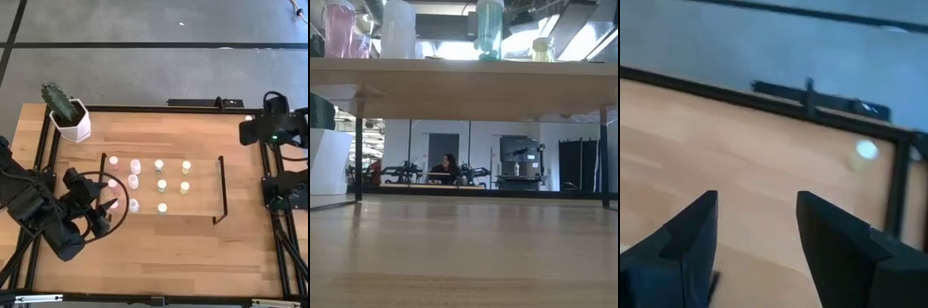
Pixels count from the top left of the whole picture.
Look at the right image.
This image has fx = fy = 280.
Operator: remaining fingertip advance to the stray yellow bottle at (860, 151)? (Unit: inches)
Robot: 12.8 inches
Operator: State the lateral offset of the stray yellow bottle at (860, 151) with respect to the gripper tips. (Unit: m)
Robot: right 0.193 meters
